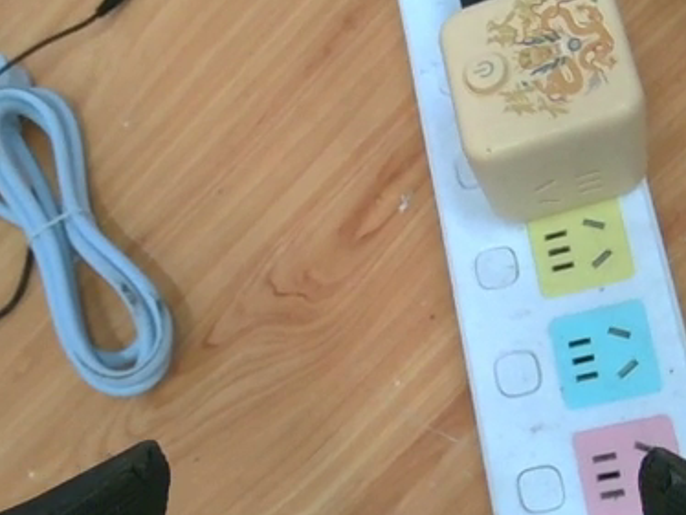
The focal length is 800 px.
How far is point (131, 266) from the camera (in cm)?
36.4
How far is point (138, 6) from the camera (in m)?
0.421
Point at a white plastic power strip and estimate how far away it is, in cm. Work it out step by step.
Position in the image: (586, 393)
Endpoints: (465, 354), (680, 314)
Apparent span = √((680 - 465)² + (354 - 314)²) = 219 px
True span ≈ 7.7 cm
Distance from the camera = focal length · true span / apparent span = 800 · 7.7 / 219 = 28.1 cm
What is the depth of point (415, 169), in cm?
35.1
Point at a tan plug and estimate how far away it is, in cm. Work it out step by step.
Position in the image: (536, 54)
Endpoints: (458, 124), (635, 71)
Apparent span = √((635 - 458)² + (124 - 71)²) = 185 px
True span ≈ 5.5 cm
Distance from the camera = focal length · true span / apparent span = 800 · 5.5 / 185 = 23.8 cm
